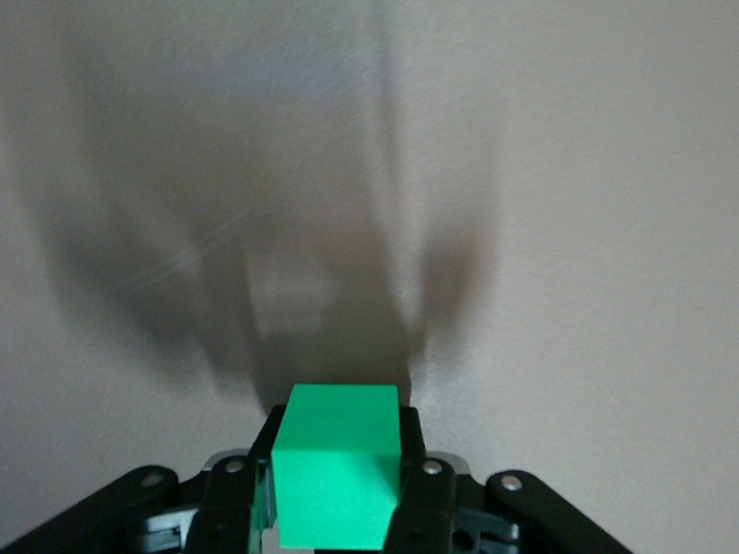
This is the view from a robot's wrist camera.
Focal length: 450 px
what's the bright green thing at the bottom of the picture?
it looks like a plain green cube or block.

Pixel <597, 455> is it farther from camera than the green cube @ <337, 480>?
Yes

Judge whether pixel <165, 248> lies more than 7 centimeters away from the camera.
Yes

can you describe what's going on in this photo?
a black gripper at the bottom edge has a green block between its jaws. behind it is a plain, pale greyish surface with blurry dark shadows spreading across it. nothing else is really in view.

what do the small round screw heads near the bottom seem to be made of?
shiny metal

what depth is pixel <461, 320> at
(Unit: centimeters)
Somewhere near 15.3 centimeters.

